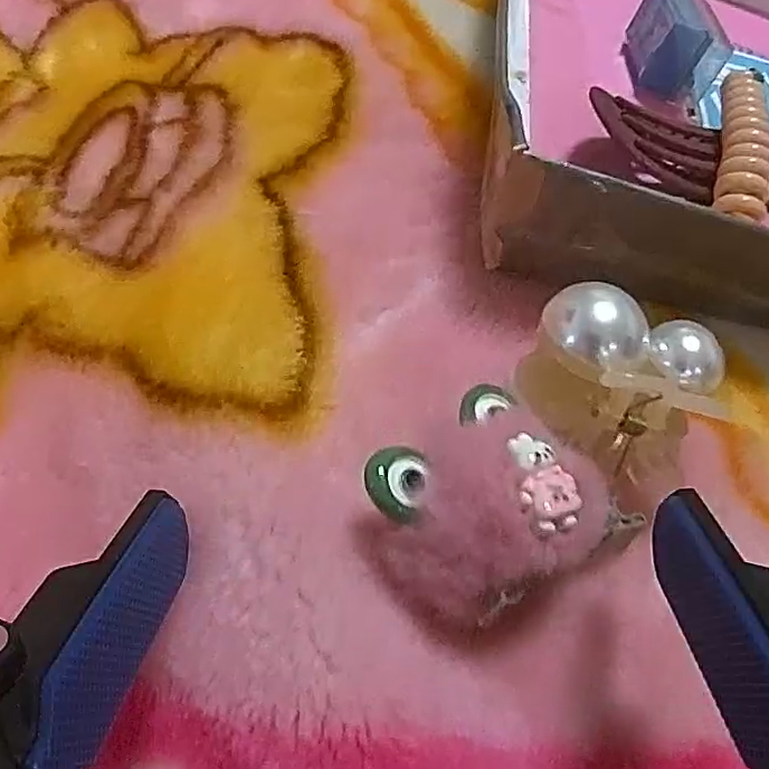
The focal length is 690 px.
> Which way across the photo must the small blue box at (674, 34) be dragged so that it reaches the fuzzy pink hair clip? Answer right or left. Return JSON.
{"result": "left"}
> Thinking about the fuzzy pink hair clip, would the small blue box at (674, 34) need to go farther away from the camera or closer to the camera to end up in the same spot? Return JSON.
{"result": "closer"}
> With respect to the picture, does the small blue box at (674, 34) head down or up to reach the fuzzy pink hair clip? Return JSON.
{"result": "down"}
> Does the fuzzy pink hair clip measure less than 80 mm in width? Return JSON.
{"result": true}
